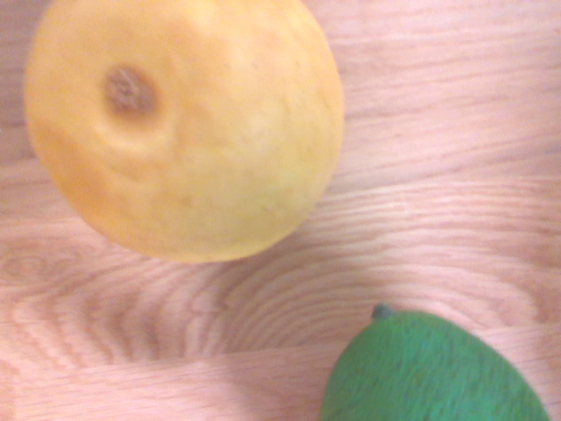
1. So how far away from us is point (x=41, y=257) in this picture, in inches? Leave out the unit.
7.0
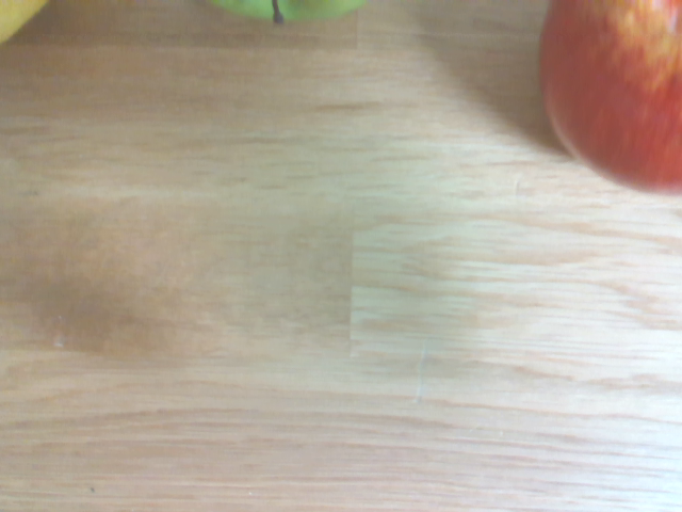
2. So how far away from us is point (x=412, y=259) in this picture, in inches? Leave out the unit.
8.0
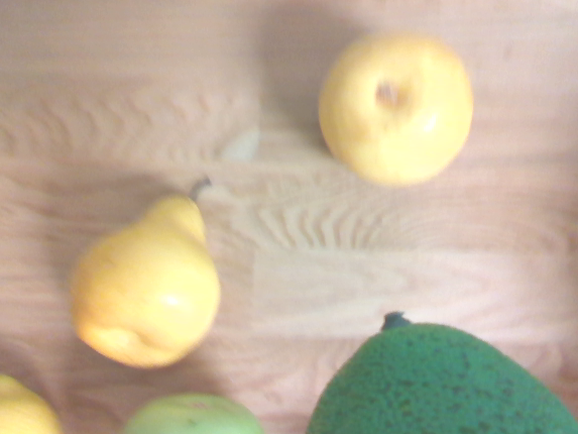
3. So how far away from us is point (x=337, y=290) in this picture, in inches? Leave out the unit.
12.9
